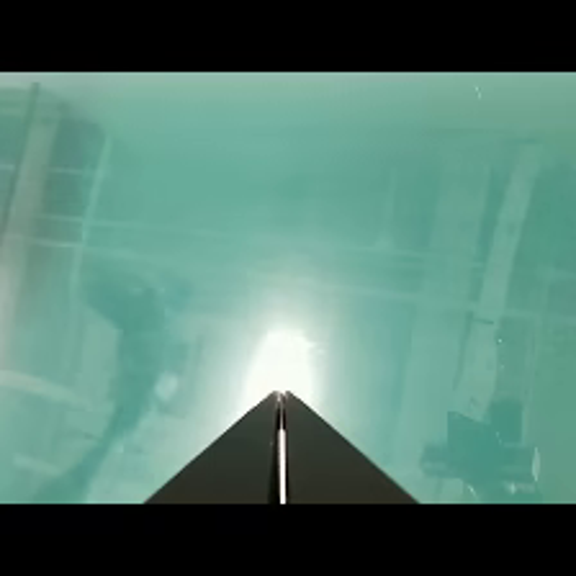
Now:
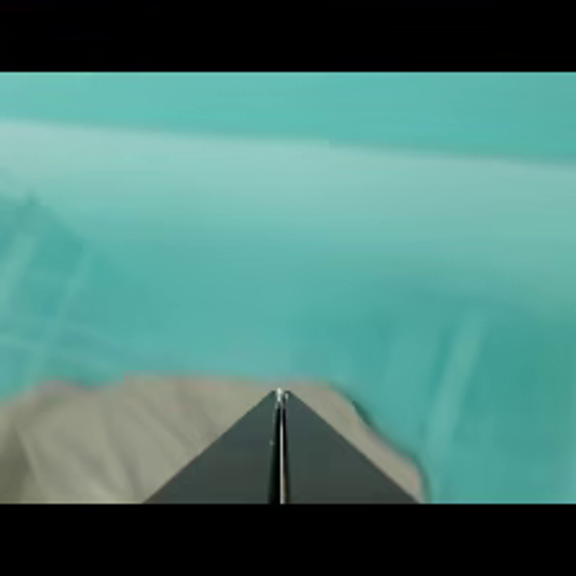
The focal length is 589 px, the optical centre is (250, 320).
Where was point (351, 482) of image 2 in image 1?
on the gripper
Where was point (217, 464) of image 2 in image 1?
on the gripper
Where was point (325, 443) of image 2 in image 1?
on the gripper
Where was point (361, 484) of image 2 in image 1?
on the gripper
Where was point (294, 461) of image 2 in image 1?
on the gripper
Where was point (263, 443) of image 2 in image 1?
on the gripper
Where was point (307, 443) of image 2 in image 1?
on the gripper
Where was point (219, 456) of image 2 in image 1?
on the gripper
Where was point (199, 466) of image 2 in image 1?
on the gripper
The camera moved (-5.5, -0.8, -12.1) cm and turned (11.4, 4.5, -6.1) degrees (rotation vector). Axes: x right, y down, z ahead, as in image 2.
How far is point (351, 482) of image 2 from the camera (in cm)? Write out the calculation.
Match in image 1: it moves with the camera, so can't triangulate
Depth by eye ≈ 11.0 cm
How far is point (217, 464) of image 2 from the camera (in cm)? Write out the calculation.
Match in image 1: it moves with the camera, so can't triangulate
Depth by eye ≈ 11.9 cm
